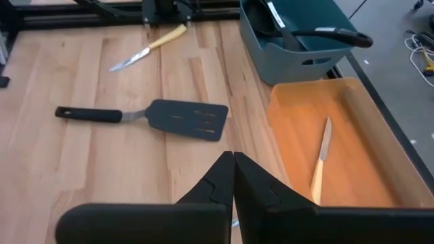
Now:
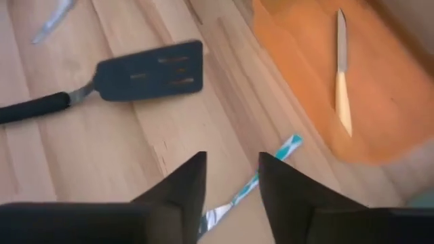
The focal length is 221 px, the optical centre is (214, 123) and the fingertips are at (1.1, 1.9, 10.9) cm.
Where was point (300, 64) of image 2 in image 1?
[293, 145]
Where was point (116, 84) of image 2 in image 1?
[161, 118]
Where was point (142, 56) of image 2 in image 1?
[184, 104]
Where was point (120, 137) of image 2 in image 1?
[148, 156]
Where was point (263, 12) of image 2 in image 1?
[275, 102]
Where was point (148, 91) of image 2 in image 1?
[181, 130]
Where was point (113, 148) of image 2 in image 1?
[141, 162]
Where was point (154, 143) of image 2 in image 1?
[172, 168]
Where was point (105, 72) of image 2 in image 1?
[156, 107]
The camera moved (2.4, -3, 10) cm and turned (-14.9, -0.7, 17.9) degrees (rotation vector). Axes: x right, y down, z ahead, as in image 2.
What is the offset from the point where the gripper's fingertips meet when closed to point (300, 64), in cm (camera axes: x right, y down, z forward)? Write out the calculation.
In image 1: (293, 145)
Lens distortion: small
Without the rotation = (293, 145) rotated by (14.9, 0.7, -17.9) degrees = (292, 61)
Disparity in x = 292 - 300 = -8 px, too small to triangulate
Depth by eye ≈ 31.1 cm
Right of the camera = (x - centre x) · depth / focal length = (300 - 214) · 31.1 / 221 = 12.1 cm
Down from the camera = (y - centre y) · depth / focal length = (64 - 123) · 31.1 / 221 = -8.3 cm
Offset = (right, down, depth) - fingertips = (12.1, -8.3, 31.1) - (1.1, 1.9, 10.9) = (11.0, -10.2, 20.2) cm
Would closing now pinch that exact spot? no
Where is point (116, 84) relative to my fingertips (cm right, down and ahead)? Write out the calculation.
In image 1: (161, 118)
Lens distortion: small
Without the rotation = (161, 118) rotated by (14.9, 0.7, -17.9) degrees = (154, 77)
Disparity in x = 154 - 116 = 38 px
Pixels from centre = 154 - 214 = -60 px
Depth = (focal length · move right - pixels from centre · move ahead) / disparity = (221 · 2.4 - (-60) · 10) / 38 = (530.4 - (-600)) / 38 = 1130.4 / 38 = 29.7 cm
Right of the camera = (x - centre x) · depth / focal length = (116 - 214) · 29.7 / 221 = -13.2 cm
Down from the camera = (y - centre y) · depth / focal length = (84 - 123) · 29.7 / 221 = -5.2 cm
Offset = (right, down, depth) - fingertips = (-13.2, -5.2, 29.7) - (1.1, 1.9, 10.9) = (-14.3, -7.1, 18.8) cm
Would closing now pinch that exact spot? no
